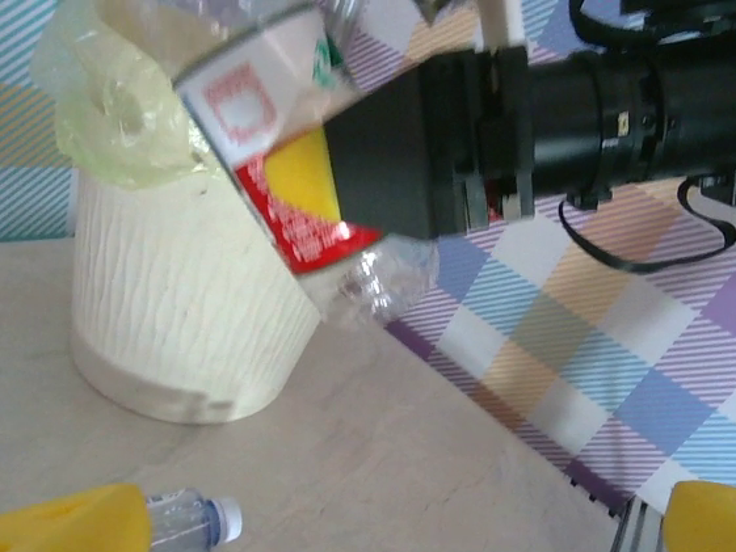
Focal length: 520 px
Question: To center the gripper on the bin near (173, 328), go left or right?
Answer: Left

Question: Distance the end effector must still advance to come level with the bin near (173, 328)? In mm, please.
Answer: Approximately 282 millimeters

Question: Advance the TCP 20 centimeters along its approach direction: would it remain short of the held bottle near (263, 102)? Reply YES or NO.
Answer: NO

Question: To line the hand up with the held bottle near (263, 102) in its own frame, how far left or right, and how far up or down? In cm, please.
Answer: 5.3 centimeters left and 6.0 centimeters up

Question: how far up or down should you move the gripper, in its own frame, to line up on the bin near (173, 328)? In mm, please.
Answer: 108 millimeters down

